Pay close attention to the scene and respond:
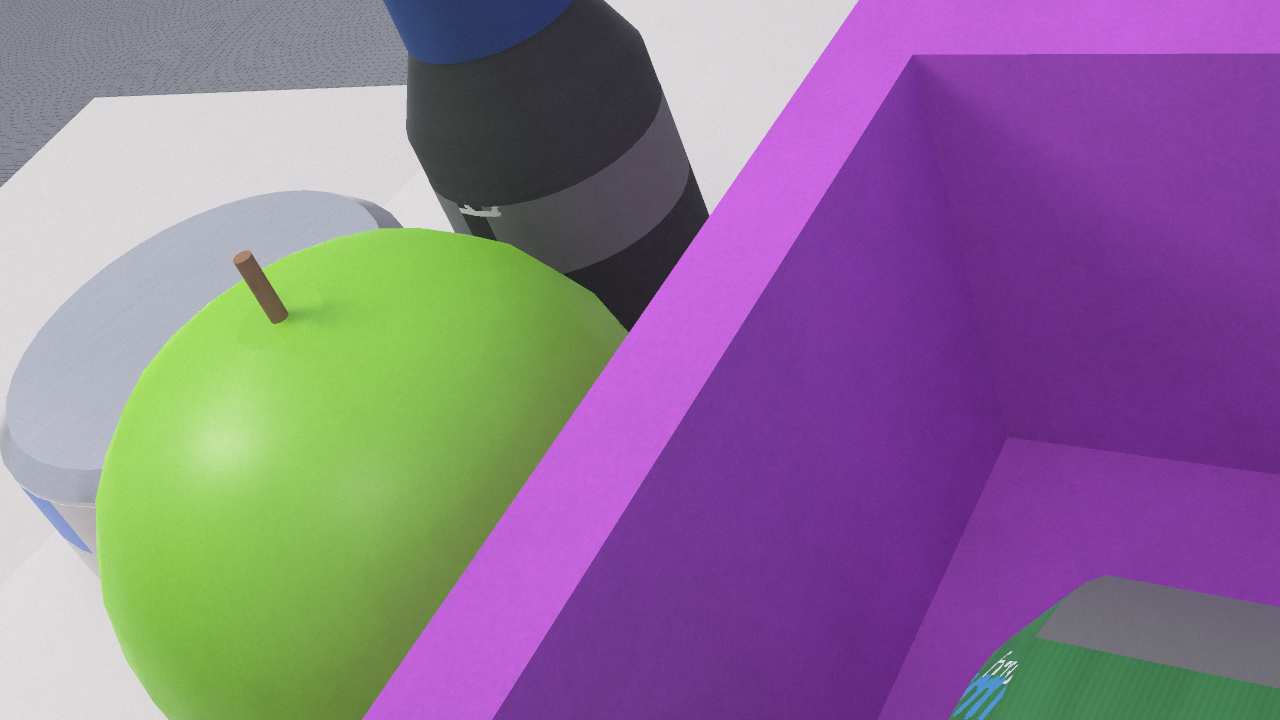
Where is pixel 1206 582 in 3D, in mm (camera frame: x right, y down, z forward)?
(78, 31, 214)

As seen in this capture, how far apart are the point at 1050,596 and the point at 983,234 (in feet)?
0.172

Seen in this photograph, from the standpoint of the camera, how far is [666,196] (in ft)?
0.850

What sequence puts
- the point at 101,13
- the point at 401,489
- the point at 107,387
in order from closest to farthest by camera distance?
1. the point at 401,489
2. the point at 107,387
3. the point at 101,13

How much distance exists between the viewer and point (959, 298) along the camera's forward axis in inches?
8.79

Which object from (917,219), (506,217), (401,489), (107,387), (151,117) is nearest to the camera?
(401,489)

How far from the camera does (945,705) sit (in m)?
0.213

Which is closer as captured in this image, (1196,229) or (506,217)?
(1196,229)

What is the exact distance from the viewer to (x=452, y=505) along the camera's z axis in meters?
0.184

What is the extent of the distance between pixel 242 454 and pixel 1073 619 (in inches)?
4.01

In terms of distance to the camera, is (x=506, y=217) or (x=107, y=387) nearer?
(x=506, y=217)

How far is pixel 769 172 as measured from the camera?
192 millimetres

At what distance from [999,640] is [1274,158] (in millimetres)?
76

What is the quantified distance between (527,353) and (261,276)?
3.5 centimetres

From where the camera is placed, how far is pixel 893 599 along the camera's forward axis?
0.705 feet

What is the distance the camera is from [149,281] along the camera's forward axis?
0.306 m

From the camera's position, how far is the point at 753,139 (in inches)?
13.33

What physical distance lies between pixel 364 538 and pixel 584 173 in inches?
3.37

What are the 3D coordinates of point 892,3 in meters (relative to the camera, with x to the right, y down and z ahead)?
(0.035, -0.049, 0.213)

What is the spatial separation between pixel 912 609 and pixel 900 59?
0.254 feet

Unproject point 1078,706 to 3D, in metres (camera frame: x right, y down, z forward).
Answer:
(0.035, 0.027, 0.122)

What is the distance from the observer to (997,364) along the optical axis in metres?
0.235

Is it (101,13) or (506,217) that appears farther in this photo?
(101,13)
